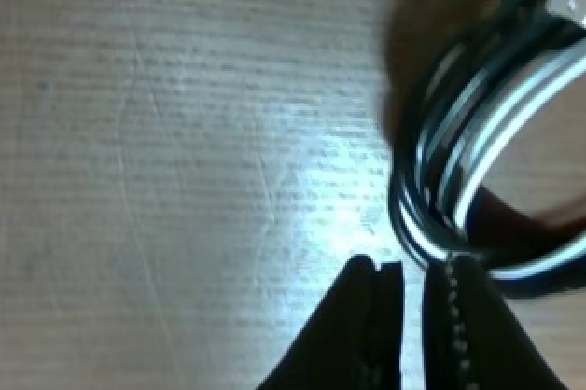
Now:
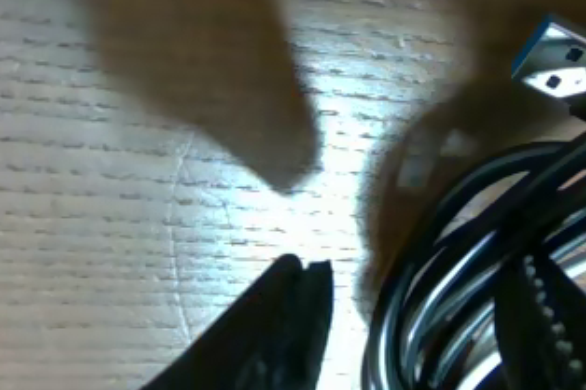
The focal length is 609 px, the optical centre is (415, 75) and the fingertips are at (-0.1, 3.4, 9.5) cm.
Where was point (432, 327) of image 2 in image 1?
[433, 153]
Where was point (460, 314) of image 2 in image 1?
[450, 141]
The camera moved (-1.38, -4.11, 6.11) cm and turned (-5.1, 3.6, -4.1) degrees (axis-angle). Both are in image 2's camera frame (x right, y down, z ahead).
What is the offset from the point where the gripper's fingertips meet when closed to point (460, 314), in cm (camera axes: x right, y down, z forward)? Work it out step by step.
Same point in image 1: (450, 141)
Lens distortion: small
With the camera's turn undone = (450, 141) rotated by (5.1, -3.6, 4.1) degrees = (409, 87)
Disparity in y = 87 − 314 = -227 px
Pixels from centre = 87 − 75 = 12 px
Depth = (focal length × move down − pixels from centre × move ahead) / disparity = (609 × (-4.11) − 12 × 6.11) / (-227) = (-2502.99 − 73.32) / (-227) = -2576.31 / (-227) = 11.3 cm
Right of the camera = (x − centre x) × depth / focal length = (460 − 415) × 11.3 / 609 = 0.8 cm
Down from the camera = (y − centre y) × depth / focal length = (314 − 75) × 11.3 / 609 = 4.4 cm
From the fingertips = (right, down, depth) − fingertips = (0.8, 4.4, 11.3) − (-0.1, 3.4, 9.5) = (0.9, 1.0, 1.8) cm
Between the fingers? maybe
